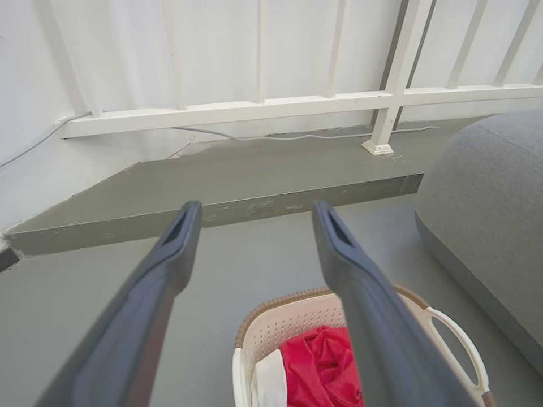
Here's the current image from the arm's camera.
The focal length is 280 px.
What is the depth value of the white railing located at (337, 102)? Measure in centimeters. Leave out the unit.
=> 73.8
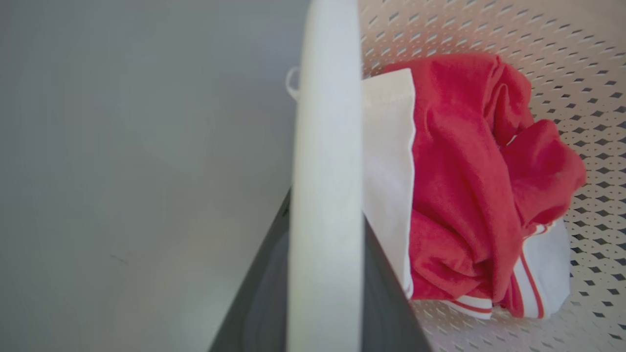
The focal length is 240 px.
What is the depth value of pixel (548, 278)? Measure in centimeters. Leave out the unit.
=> 14.6
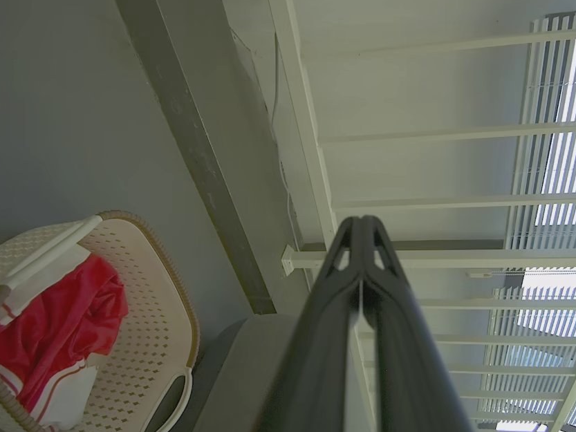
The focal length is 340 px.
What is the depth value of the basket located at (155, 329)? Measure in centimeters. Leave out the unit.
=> 56.8
